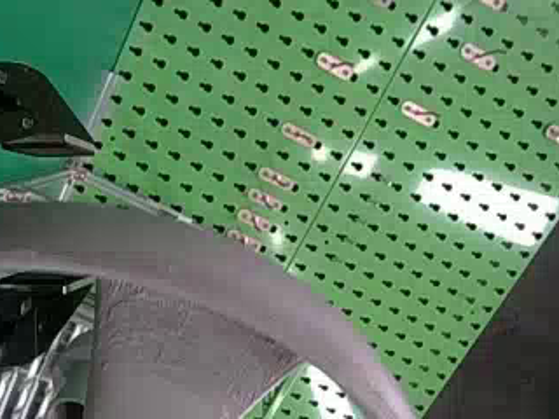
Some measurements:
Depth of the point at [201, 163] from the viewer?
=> 30 inches from the camera.
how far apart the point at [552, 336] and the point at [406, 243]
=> It comes to 22 inches.
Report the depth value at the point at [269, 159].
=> Roughly 31 inches from the viewpoint.
